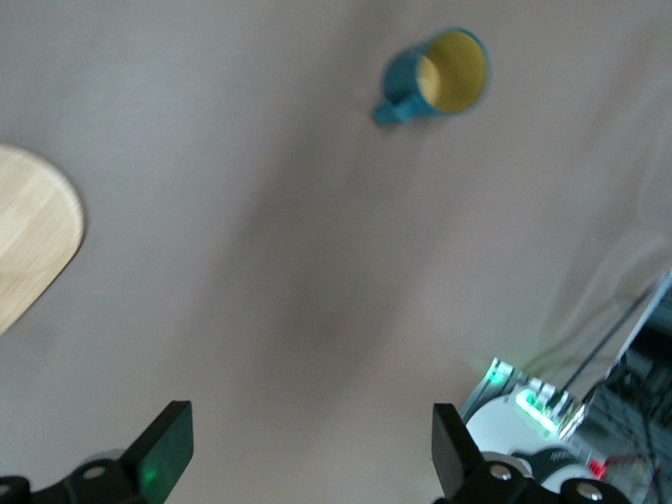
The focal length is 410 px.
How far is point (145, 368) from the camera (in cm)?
47.0
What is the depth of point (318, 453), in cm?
57.7
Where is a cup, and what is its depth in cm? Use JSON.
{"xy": [437, 78], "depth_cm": 47.7}
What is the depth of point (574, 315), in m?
0.66
